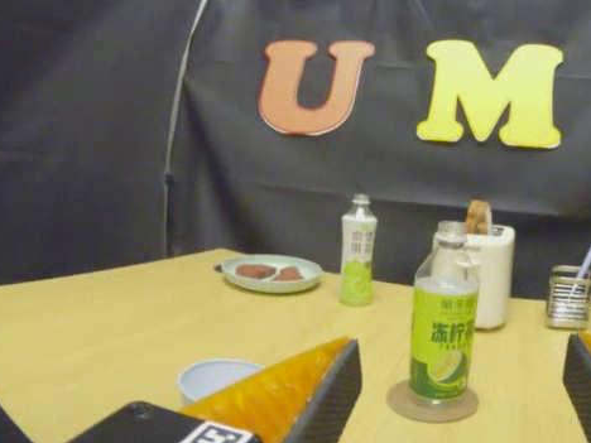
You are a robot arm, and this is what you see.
Prompt: How far does the camera sit from the pale blue cup at pixel column 214, row 378? Report lengths in m. Leave out the unit.
Response: 0.305

Prompt: Who's closer to the camera, the white jar at pixel column 490, row 270 or the point at column 284, row 53?
Response: white jar at pixel column 490, row 270

Prompt: distance camera the green label at pixel column 443, row 330
Report lengths in m. Leave out the unit.
Response: 0.345

Prompt: Depth estimate for the round brown coaster at pixel column 432, row 412, please. Report lengths in m. Leave out the unit.
Response: 0.356

